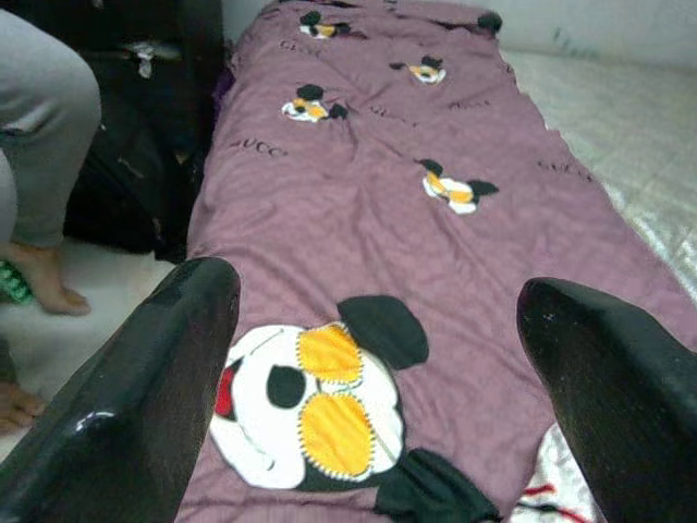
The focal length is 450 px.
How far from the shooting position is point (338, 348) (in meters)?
0.453

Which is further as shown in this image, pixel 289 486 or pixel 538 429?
pixel 538 429

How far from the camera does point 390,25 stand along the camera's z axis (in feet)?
3.757

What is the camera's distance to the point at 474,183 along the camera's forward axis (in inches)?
28.15

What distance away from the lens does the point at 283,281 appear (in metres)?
0.511

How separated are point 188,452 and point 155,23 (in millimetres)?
1083

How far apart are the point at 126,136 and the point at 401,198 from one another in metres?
0.703

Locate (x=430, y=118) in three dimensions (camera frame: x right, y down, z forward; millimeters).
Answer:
(156, -277, 862)

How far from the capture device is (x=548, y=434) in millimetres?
389

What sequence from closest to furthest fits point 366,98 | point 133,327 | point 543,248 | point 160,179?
point 133,327 → point 543,248 → point 366,98 → point 160,179

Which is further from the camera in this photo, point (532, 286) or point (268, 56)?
point (268, 56)

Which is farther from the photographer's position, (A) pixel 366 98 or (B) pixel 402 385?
(A) pixel 366 98

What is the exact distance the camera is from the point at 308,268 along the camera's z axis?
53.1 centimetres

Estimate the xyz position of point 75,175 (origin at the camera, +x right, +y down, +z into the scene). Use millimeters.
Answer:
(-488, -150, 786)

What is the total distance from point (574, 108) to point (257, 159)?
81.5cm

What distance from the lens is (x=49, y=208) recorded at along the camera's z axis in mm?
795

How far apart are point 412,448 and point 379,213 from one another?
1.082 ft

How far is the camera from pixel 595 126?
3.297 ft

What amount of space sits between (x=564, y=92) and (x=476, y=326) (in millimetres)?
930

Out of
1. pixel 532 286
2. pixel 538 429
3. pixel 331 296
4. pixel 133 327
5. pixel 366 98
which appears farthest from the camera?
pixel 366 98

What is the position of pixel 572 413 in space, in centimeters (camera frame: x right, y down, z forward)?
(4.0, 2.8, 8.0)

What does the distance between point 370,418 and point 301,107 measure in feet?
2.039

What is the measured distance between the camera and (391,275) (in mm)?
539
